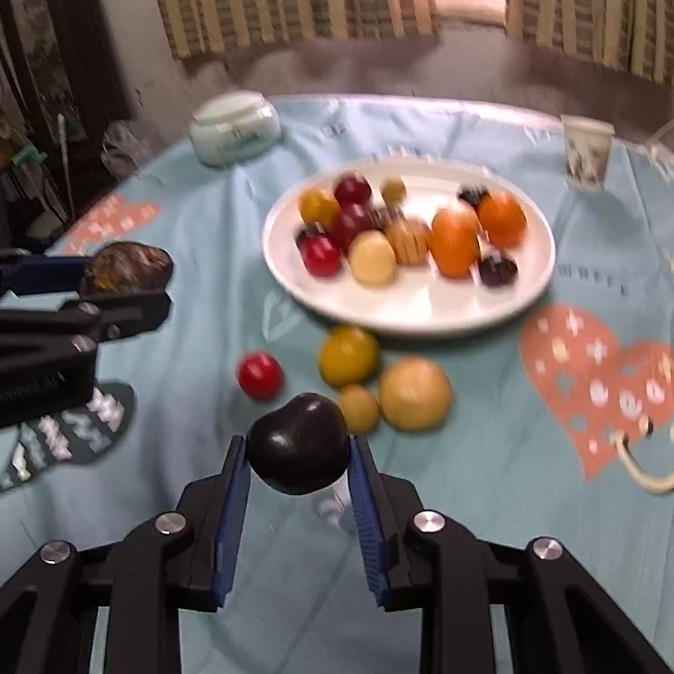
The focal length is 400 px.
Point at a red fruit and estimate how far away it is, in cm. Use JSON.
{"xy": [260, 374], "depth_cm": 26.1}
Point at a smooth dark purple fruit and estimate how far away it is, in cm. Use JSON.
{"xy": [299, 452], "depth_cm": 11.1}
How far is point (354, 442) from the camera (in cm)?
11.6
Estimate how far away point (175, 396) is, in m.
0.29
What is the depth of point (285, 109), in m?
0.66
